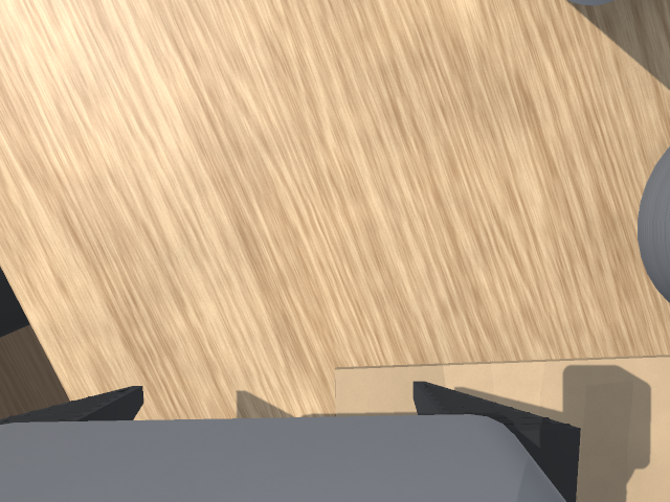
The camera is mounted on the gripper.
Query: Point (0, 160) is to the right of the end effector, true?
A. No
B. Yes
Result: A
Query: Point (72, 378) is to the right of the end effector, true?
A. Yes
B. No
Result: B
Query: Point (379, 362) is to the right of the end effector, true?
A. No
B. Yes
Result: B
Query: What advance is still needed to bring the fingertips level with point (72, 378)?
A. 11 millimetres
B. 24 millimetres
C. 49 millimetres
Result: C
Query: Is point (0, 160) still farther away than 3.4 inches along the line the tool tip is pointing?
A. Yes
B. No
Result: B
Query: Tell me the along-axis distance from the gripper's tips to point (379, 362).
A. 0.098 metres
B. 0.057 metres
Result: B
